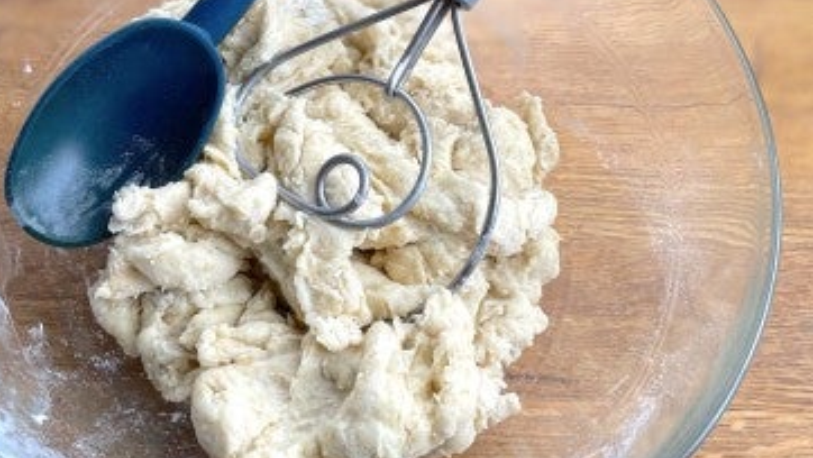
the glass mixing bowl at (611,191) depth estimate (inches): 27.6
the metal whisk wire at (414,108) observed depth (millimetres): 657
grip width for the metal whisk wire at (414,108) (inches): 2.8
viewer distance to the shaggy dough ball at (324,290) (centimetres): 63.0
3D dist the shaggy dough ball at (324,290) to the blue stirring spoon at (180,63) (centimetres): 8.0
